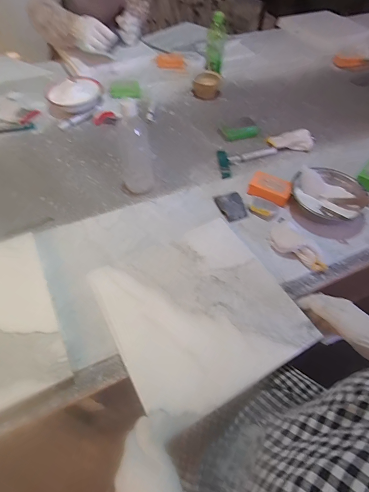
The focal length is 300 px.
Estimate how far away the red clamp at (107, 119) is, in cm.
87.8
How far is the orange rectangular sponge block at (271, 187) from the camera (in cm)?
70.7
